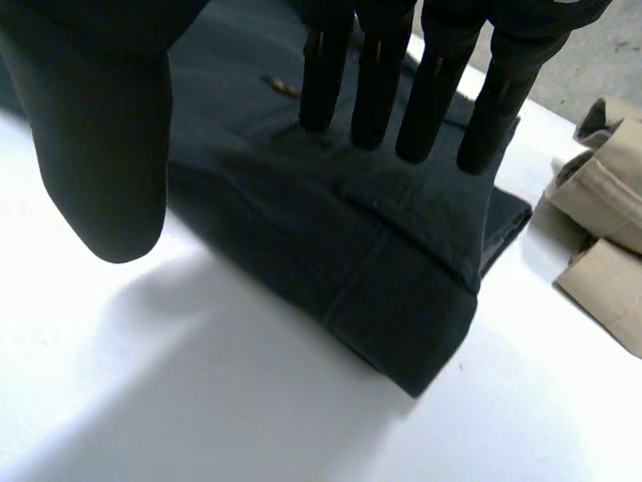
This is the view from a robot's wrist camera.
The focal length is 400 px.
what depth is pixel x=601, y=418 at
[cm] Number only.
16.3

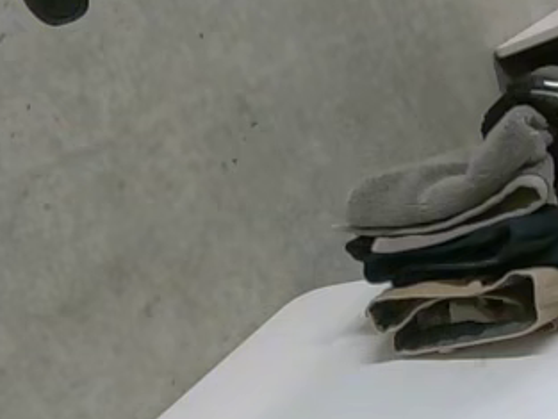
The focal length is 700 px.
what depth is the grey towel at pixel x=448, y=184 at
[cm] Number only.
58.2

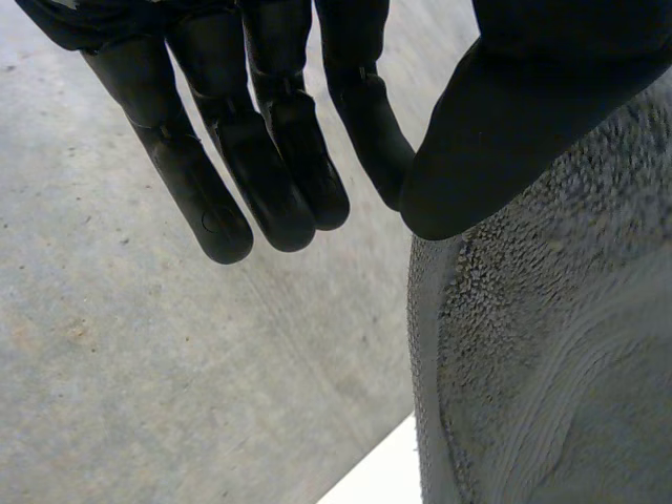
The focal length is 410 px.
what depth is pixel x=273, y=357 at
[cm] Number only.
64.9

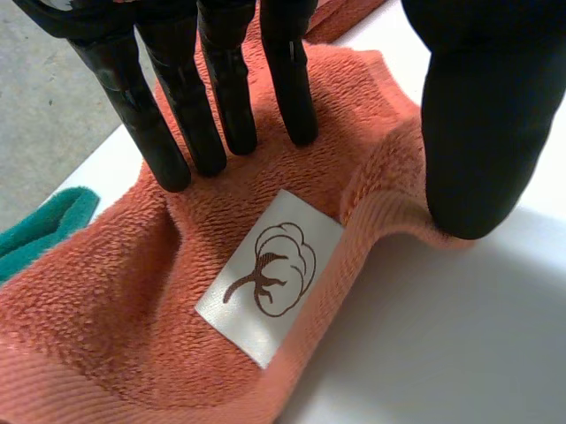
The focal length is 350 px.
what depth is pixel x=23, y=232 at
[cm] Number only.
33.1

